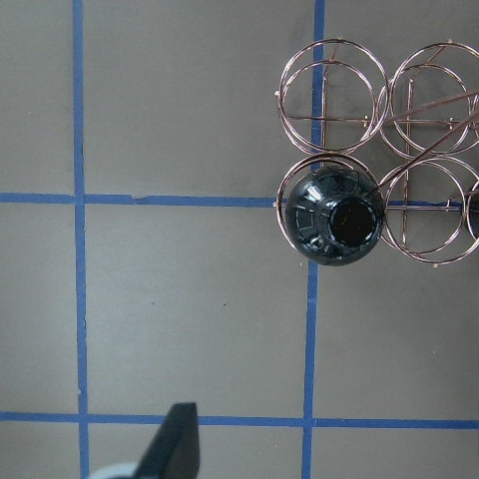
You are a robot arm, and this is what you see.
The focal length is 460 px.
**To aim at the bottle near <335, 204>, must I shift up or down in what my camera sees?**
up

